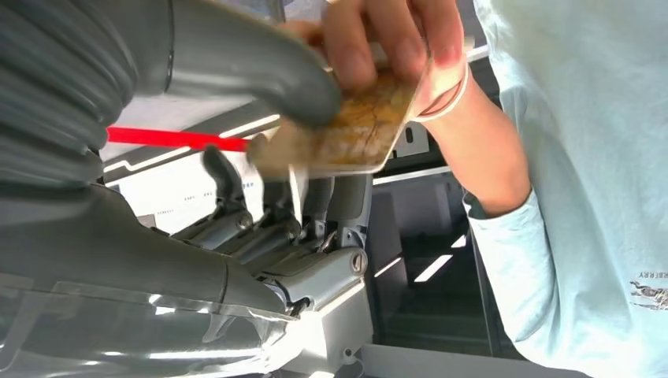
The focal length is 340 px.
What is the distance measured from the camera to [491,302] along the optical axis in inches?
131.10

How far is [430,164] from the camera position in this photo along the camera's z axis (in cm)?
97.9

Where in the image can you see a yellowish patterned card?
(346, 130)

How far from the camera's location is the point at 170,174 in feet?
11.349
